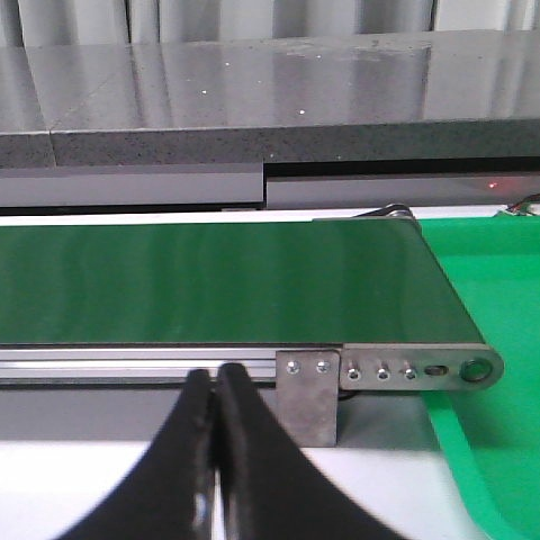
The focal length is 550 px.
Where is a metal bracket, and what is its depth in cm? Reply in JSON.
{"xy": [306, 374], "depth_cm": 29.7}
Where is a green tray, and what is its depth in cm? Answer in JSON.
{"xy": [505, 435], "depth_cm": 31.8}
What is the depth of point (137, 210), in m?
0.628
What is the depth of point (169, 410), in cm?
35.5
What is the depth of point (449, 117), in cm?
55.0
